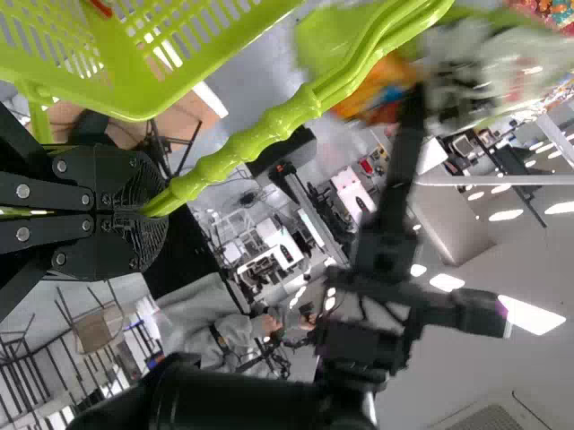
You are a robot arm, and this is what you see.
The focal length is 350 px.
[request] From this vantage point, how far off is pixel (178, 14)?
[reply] I'd estimate 0.338 m.
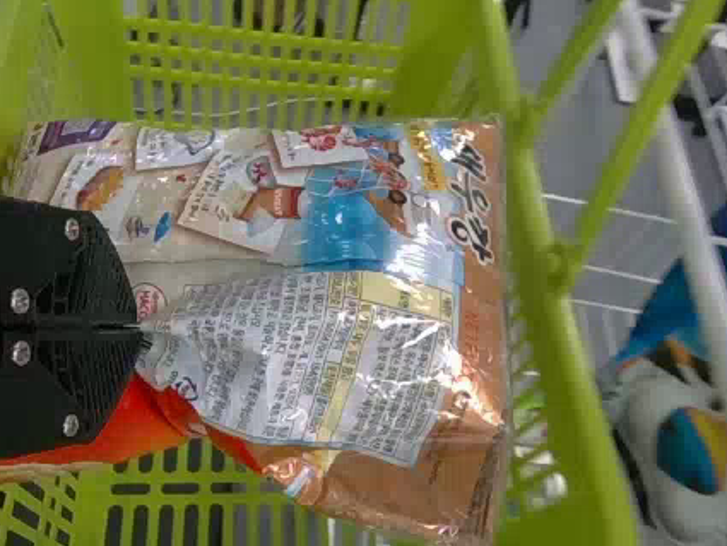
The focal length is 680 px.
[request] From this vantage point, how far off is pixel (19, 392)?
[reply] I'd estimate 0.129 m.
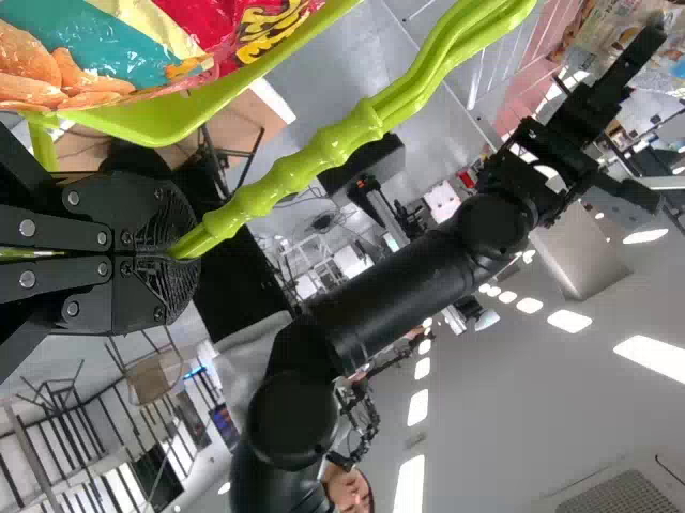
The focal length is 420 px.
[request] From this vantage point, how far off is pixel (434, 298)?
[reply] I'd estimate 0.407 m.
